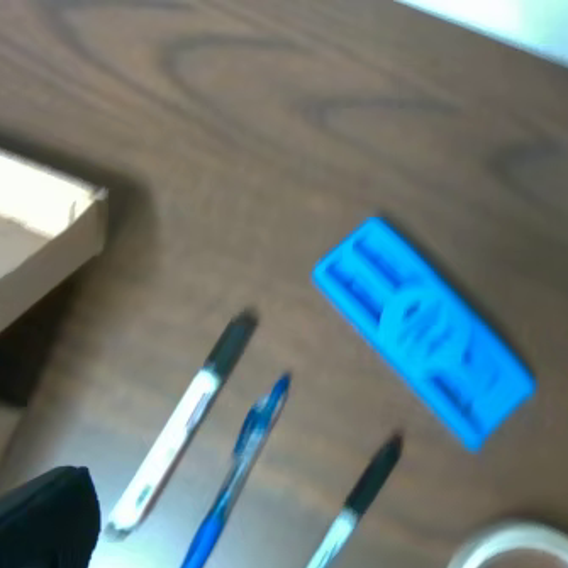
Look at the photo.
Question: the depth at the tape roll near x=509, y=536?
Answer: 321 millimetres

Question: How far is the tape roll near x=509, y=536 laterally from where the fingertips are?
Answer: Right 94 millimetres

Question: What's the vertical misalignment between the gripper heading and the tape roll near x=509, y=536, seen in the wrist cam?
Answer: Down 187 millimetres

